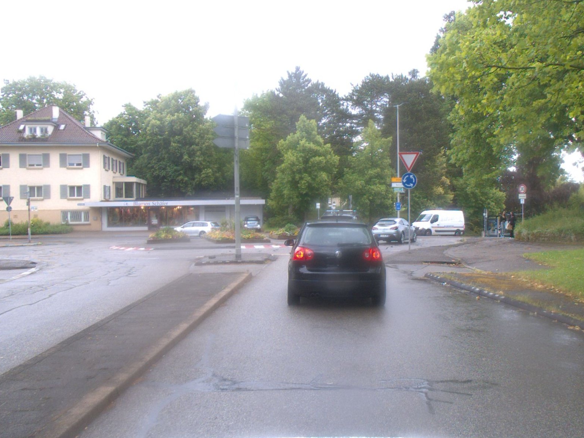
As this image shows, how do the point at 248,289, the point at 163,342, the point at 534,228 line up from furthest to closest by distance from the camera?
1. the point at 534,228
2. the point at 248,289
3. the point at 163,342

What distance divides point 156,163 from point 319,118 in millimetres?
23327

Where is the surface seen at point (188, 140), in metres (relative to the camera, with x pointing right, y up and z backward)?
(-13.55, 9.86, -79.52)

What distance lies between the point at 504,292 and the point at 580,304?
170 centimetres

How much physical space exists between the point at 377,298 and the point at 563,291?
153 inches

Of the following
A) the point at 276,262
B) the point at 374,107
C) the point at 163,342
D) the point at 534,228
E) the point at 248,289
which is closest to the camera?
the point at 163,342

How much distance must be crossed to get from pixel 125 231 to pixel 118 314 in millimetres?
58858

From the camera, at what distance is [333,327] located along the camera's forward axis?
8.34 meters

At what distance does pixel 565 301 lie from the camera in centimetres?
1001

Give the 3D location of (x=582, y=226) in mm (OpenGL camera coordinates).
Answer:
(12278, -305, -24800)

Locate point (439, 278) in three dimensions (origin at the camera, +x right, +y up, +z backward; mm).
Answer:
(3620, -1390, -14544)

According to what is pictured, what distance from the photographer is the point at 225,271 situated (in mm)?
15762

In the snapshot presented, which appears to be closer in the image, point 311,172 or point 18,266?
point 18,266

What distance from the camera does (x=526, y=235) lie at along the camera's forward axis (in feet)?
97.6

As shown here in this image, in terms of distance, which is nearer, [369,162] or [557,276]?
[557,276]

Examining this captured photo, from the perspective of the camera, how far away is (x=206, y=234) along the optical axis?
40841 mm

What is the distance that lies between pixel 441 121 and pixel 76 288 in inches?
2494

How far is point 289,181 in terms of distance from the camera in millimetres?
57360

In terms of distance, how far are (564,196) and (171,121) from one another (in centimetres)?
5110

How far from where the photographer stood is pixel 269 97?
260 feet

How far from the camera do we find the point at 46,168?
65172 mm

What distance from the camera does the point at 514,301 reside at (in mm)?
10638

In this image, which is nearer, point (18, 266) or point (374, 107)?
point (18, 266)
